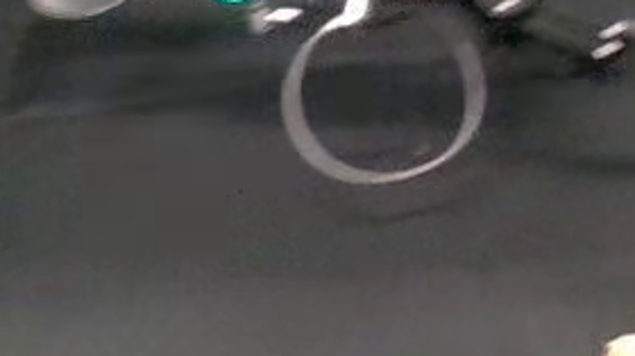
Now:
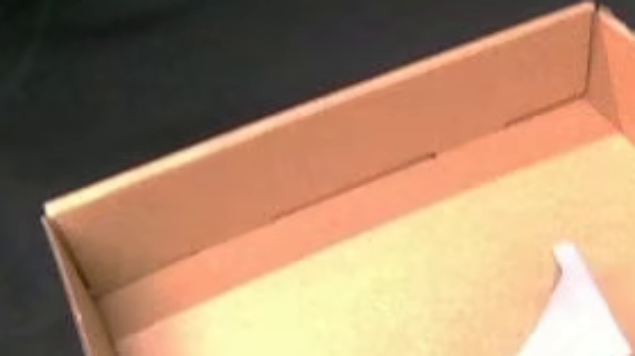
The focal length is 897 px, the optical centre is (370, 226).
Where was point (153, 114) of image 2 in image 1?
out of view
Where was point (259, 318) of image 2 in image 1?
out of view
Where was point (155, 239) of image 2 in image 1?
out of view
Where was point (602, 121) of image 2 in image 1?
out of view
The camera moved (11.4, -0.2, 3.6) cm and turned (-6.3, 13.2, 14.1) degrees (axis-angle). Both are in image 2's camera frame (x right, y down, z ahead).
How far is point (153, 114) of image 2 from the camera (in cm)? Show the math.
In image 1: out of view, so can't triangulate
Depth: about 36.2 cm
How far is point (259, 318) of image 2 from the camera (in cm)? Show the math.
In image 1: out of view, so can't triangulate
Depth: about 28.8 cm
